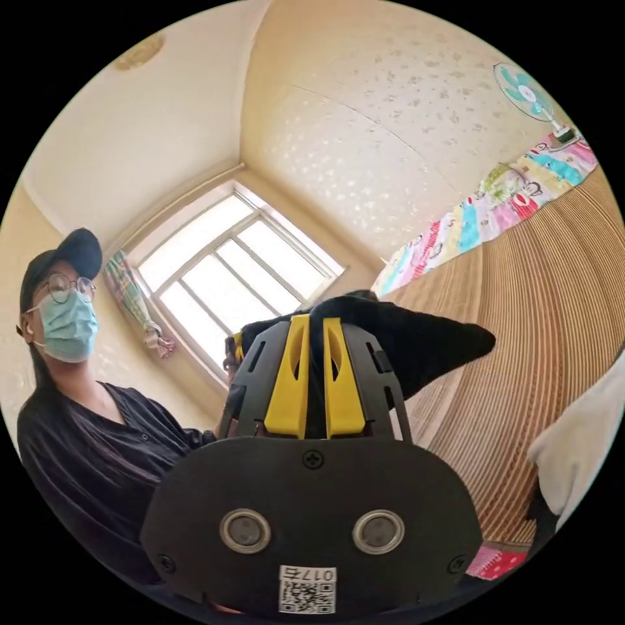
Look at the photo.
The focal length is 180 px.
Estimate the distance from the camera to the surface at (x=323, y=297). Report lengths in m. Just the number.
1.91

